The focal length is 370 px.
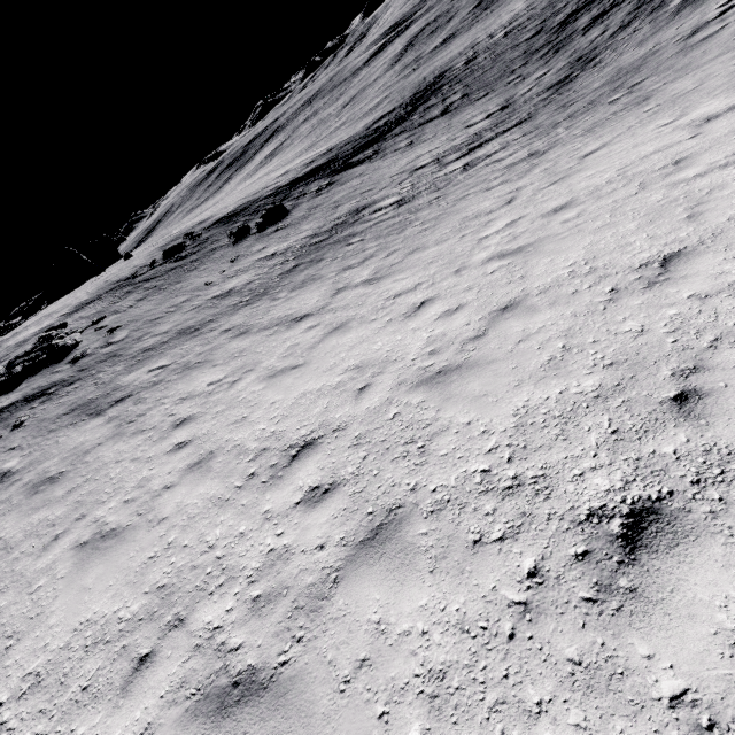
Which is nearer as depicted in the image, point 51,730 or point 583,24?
point 51,730

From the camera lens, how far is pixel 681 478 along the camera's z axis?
2873 millimetres

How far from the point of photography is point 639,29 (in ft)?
56.9

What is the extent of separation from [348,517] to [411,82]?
1756 inches

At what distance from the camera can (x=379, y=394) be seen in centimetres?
586

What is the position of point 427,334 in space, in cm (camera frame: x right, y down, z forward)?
(111, -60, 674)

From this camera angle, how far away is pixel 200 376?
1002 cm

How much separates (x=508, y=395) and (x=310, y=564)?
2953 mm

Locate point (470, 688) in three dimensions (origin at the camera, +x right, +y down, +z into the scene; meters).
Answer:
(0.68, 2.13, 2.44)

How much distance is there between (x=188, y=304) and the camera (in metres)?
17.2

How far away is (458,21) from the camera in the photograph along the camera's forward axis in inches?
1780

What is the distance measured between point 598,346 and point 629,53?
19.9 meters

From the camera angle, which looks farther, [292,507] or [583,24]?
[583,24]

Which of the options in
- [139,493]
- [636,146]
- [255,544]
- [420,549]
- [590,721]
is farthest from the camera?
[636,146]

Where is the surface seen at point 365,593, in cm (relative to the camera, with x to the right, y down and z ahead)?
(-2, 202, 329)

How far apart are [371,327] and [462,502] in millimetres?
5092

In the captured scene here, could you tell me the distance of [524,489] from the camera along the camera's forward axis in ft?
11.2

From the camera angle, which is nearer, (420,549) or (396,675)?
(396,675)

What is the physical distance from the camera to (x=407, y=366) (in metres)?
6.16

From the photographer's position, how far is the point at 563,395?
4.10 metres

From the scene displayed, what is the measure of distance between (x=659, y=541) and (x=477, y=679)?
62.9 inches

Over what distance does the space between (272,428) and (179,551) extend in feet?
7.27

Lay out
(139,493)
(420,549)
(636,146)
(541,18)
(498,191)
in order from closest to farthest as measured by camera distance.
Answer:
(420,549)
(139,493)
(636,146)
(498,191)
(541,18)
